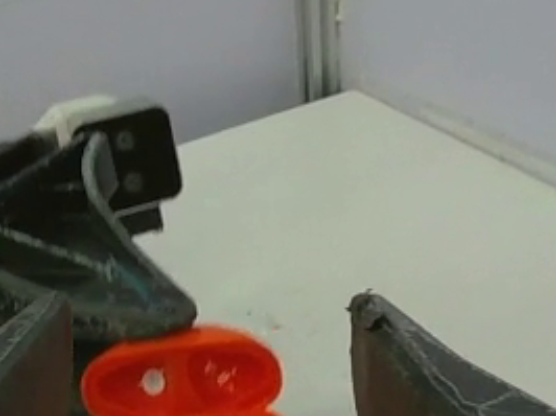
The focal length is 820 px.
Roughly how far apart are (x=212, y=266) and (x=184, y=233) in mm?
50

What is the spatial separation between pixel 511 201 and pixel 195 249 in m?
0.239

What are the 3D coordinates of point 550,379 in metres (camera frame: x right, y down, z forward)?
(0.150, 0.095, 0.461)

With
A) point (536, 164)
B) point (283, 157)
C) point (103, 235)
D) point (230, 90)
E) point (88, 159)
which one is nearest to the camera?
point (103, 235)

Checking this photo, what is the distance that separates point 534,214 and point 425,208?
0.078 m

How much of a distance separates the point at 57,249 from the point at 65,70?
0.522 meters

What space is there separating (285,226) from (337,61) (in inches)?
11.00

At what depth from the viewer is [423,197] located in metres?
0.638

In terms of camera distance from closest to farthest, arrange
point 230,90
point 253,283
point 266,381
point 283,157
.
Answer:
point 266,381
point 253,283
point 283,157
point 230,90

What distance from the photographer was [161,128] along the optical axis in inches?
12.93

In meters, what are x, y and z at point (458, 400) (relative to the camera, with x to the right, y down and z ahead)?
(0.021, 0.022, 0.096)

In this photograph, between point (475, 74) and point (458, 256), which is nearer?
point (458, 256)

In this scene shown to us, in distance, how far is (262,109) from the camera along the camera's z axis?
839 millimetres

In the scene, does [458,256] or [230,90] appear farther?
[230,90]

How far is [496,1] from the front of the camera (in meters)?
0.636

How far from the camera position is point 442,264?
1.838 ft

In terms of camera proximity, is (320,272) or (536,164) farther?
(536,164)

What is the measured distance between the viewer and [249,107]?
0.829 meters

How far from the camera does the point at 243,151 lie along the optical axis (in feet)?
2.369

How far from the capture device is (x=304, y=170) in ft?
2.248

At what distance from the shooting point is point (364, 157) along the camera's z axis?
2.287 feet

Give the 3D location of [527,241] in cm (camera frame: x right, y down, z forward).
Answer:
(17.3, 2.3, 57.9)

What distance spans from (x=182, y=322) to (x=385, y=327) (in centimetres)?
7.9
